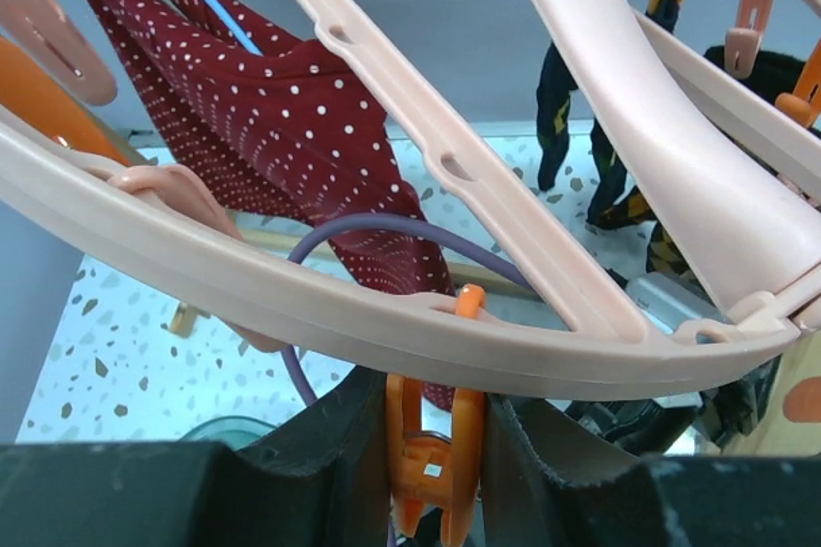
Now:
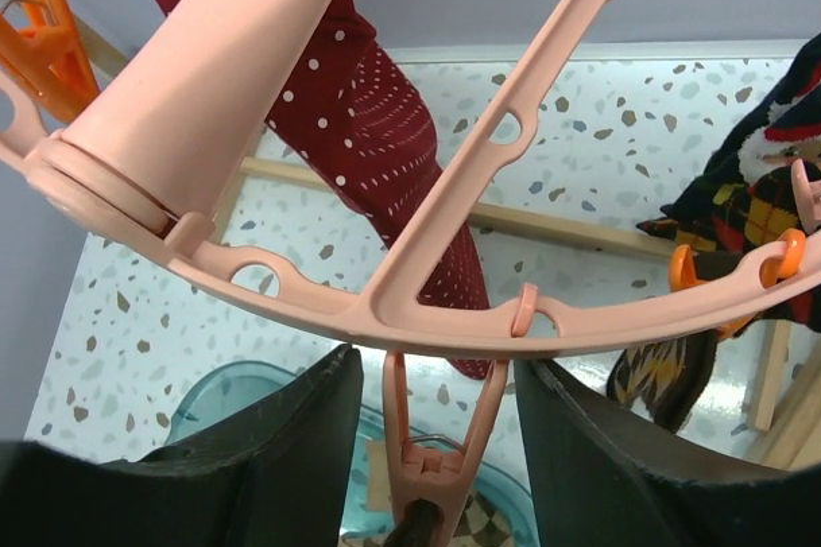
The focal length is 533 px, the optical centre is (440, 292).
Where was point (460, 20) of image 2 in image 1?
hidden
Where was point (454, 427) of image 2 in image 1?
hidden
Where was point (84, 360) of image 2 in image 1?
[58, 427]
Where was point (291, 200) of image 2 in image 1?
hidden
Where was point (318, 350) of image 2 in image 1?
[297, 406]
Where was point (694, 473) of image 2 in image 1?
on the gripper
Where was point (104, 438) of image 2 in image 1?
hidden
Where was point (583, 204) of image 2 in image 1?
hidden
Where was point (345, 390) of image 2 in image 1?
on the gripper
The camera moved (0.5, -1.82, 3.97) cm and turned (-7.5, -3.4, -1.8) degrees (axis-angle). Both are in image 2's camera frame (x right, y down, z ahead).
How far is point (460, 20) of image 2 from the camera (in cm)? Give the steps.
Match in image 1: hidden, so can't triangulate
Depth by eye ≈ 58.7 cm
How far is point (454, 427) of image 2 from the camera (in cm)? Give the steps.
Match in image 1: hidden, so can't triangulate
Depth by eye ≈ 51.3 cm
